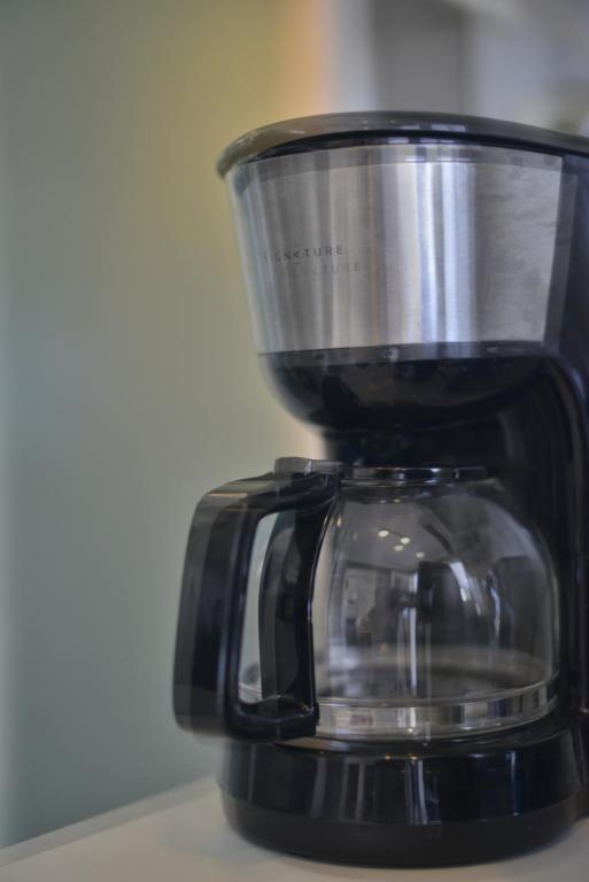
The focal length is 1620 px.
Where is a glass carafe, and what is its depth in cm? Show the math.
Location: (370, 604)
Endpoints: (184, 594), (556, 614)
Size in pixels = sqrt((556 - 184)**2 + (614 - 594)**2) = 373 px
True size ~ 18.5 cm
Depth = focal length * true size / size in pixels = 1620 * 18.5 / 373 = 80.3 cm
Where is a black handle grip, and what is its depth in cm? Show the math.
Location: (229, 604)
Endpoints: (231, 735), (263, 476)
Size in pixels = sqrt((263 - 231)**2 + (735 - 476)**2) = 261 px
True size ~ 11.6 cm
Depth = focal length * true size / size in pixels = 1620 * 11.6 / 261 = 72.0 cm
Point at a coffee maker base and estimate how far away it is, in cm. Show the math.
Location: (398, 835)
Endpoints: (233, 828), (564, 832)
Size in pixels = sqrt((564 - 233)**2 + (832 - 828)**2) = 331 px
True size ~ 15.4 cm
Depth = focal length * true size / size in pixels = 1620 * 15.4 / 331 = 75.4 cm
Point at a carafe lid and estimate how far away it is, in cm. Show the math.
Location: (382, 472)
Endpoints: (274, 467), (490, 477)
Size in pixels = sqrt((490 - 274)**2 + (477 - 467)**2) = 216 px
True size ~ 10.7 cm
Depth = focal length * true size / size in pixels = 1620 * 10.7 / 216 = 80.2 cm
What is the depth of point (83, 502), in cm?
97.1
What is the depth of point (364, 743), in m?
0.77
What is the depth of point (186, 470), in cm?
101.8
